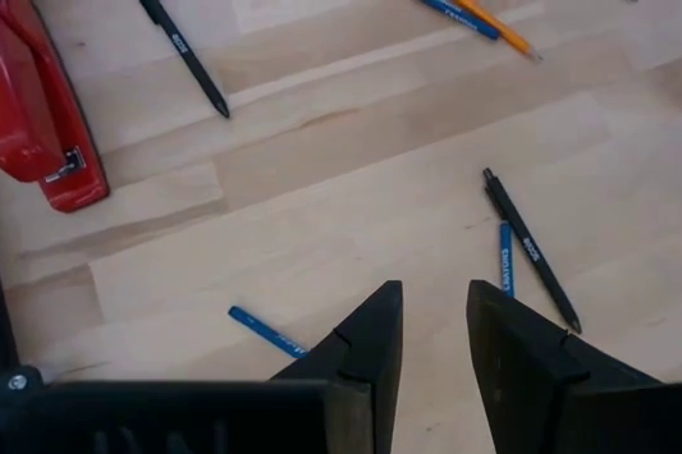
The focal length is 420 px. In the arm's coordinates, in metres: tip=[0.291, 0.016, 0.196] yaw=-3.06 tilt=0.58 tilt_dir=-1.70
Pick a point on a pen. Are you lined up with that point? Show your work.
Pen: at (531, 250)
Spot straight below the gripper: (374, 318)
Gap right in the image ≈ 0.121 m
Gap up in the image ≈ 0.052 m
Image right, in the arm's axes = (cos(yaw), sin(yaw)) = (cos(-3.06), sin(-3.06)) = (-0.997, -0.082)
Image up, in the arm's axes = (-sin(yaw), cos(yaw)) = (0.082, -0.997)
Move = gap right × image right + gap up × image up = 0.121 × (-0.997, -0.082) + 0.052 × (0.082, -0.997) = (-0.116, -0.062) m
Target = tip + move = (0.291, 0.016) + (-0.116, -0.062) = (0.175, -0.046) m
Length of the move = √((-0.116)² + (-0.062)²) = 0.132 m
Lined up (within 0.02 m)? 0.132 ≥ 0.02, so no
